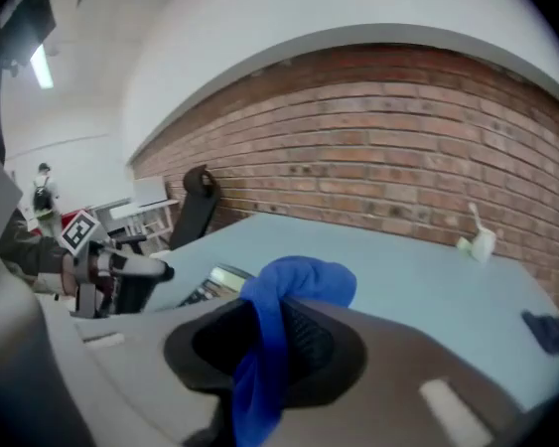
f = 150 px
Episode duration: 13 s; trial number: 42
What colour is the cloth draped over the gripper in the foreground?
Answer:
Bright blue
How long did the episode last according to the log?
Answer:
The episode lasted 13 seconds.
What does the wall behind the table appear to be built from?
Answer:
Bricks
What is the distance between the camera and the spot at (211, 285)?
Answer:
approx. 24.3 cm
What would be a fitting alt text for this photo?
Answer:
A robot gripper holds a piece of cloth above a table in a bright room.
